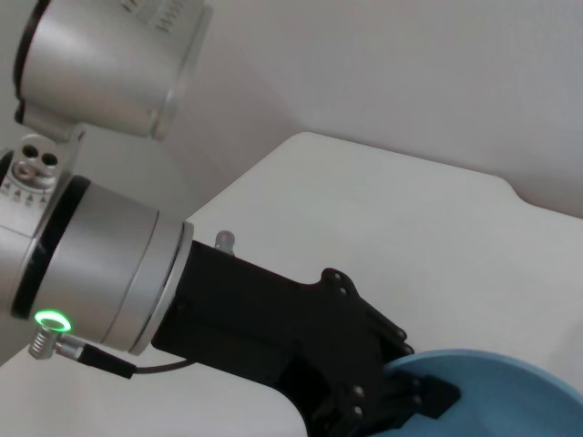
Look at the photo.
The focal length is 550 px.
**Question:** Tell me which of the spot at (566, 84) and the spot at (66, 257) is more distant from the lens.
**Answer:** spot at (566, 84)

**Question:** From this vantage point, how far off is the spot at (348, 411), in inches?
**Answer:** 9.7

**Question:** What's the range from the camera to the spot at (517, 196), in inches?
**Answer:** 20.8

